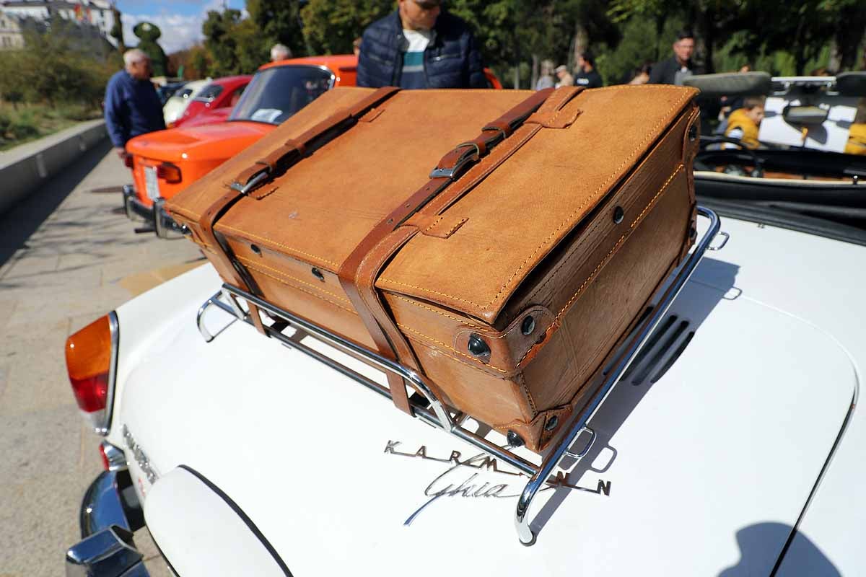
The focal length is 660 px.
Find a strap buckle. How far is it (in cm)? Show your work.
Position in the image: (460, 161)
Opposite edges: (430, 177), (477, 147)
Apparent size = sqrt((477 - 430)^2 + (177 - 147)^2) = 56 px
Physical size: about 7.6 cm
Depth = focal length * physical size / apparent size = 660 * 7.6 / 56 = 89.6 cm
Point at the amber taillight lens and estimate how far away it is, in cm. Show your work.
Position in the image: (94, 368)
Opposite edges: (94, 428), (95, 320)
Apparent size = sqrt((95 - 94)^2 + (428 - 320)^2) = 108 px
Physical size: about 20.4 cm
Depth = focal length * physical size / apparent size = 660 * 20.4 / 108 = 124.7 cm
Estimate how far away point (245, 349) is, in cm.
117.3
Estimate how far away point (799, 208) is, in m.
1.371
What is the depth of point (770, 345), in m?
0.958
